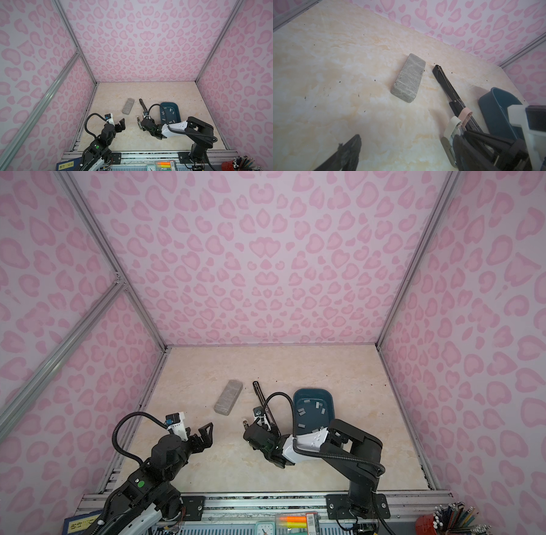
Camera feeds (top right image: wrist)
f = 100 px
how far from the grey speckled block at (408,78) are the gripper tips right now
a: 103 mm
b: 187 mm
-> b
